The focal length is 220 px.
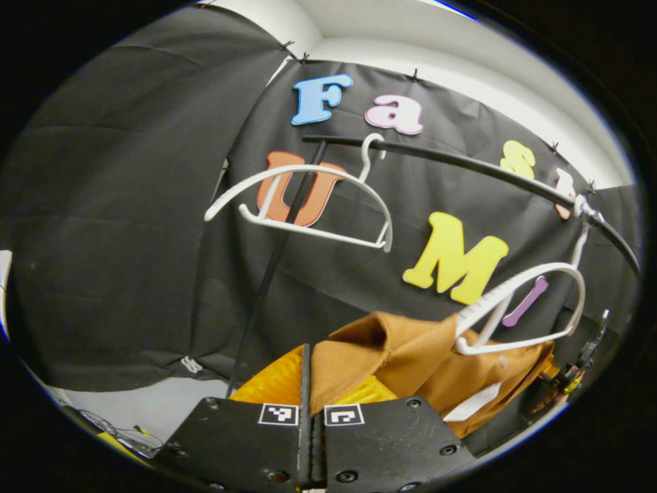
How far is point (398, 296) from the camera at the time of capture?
681 mm

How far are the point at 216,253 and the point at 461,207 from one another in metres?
0.92

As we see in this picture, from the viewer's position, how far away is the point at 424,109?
0.65 m

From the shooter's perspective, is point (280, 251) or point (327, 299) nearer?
point (280, 251)

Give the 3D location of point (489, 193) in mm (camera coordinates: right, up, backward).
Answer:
(558, 209, -583)

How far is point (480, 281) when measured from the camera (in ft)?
2.01

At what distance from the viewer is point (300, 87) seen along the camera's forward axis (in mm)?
747

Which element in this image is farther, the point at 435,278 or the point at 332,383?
the point at 435,278

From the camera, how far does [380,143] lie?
273 millimetres

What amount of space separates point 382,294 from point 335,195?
0.41 metres

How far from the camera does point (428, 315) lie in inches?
26.08

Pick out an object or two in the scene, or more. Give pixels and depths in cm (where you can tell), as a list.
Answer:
- black rail [474, 168]: 19.5 cm
- brown garment [419, 359]: 10.8 cm
- white hanger [519, 311]

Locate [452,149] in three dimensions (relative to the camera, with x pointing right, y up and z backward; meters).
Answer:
(0.451, 0.397, -0.627)

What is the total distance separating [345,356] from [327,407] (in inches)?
1.95

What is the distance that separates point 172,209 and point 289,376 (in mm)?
771

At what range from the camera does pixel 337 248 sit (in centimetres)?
70.3

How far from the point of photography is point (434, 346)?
4.26 inches

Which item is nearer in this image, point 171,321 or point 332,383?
point 332,383
